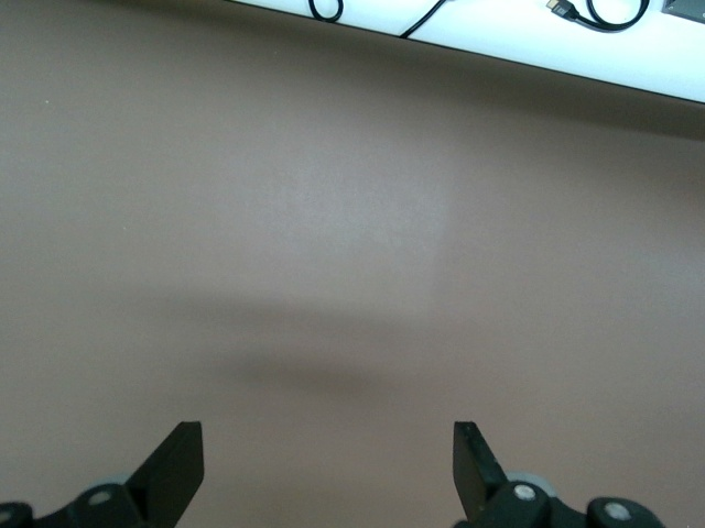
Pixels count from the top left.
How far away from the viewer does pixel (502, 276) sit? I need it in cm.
55.3 cm
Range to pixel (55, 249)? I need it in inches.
19.8 in
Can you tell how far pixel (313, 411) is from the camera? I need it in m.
0.538 m
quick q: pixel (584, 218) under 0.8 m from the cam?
Yep
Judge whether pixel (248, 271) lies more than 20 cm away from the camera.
Yep
